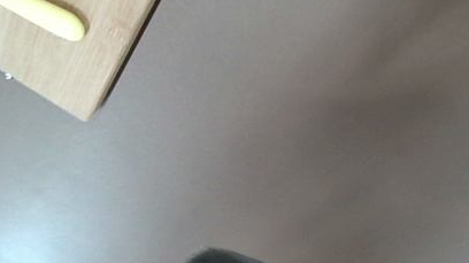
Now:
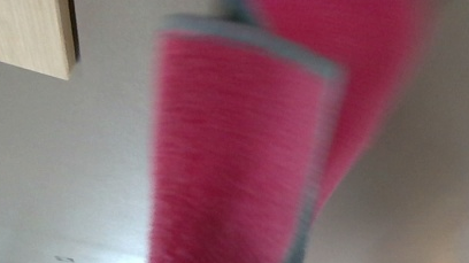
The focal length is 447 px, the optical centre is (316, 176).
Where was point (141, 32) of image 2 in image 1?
[174, 108]
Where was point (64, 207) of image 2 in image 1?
[0, 221]
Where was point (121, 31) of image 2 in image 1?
[156, 101]
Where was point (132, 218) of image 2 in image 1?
[68, 251]
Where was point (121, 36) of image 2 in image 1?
[153, 104]
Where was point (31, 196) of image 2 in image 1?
out of view
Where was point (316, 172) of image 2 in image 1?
moved
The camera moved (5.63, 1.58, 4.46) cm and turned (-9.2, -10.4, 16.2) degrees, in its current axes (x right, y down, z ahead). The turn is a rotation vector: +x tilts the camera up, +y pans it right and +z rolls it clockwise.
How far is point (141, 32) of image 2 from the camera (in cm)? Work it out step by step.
In image 1: (174, 108)
Lens distortion: small
Without the rotation = (174, 108) rotated by (9.2, 10.4, -16.2) degrees = (233, 69)
Parallax in x = 233 - 141 = 92 px
Pixels from centre = 233 - 316 = -83 px
Depth = (focal length × move right - pixels from centre × move ahead) / parallax = (447 × 5.63 - (-83) × 4.46) / 92 = (2516.61 - (-370.18)) / 92 = 2886.79 / 92 = 31.4 cm
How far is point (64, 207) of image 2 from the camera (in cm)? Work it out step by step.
In image 1: (0, 221)
Lens distortion: too large to triangulate
Depth by eye ≈ 57.3 cm
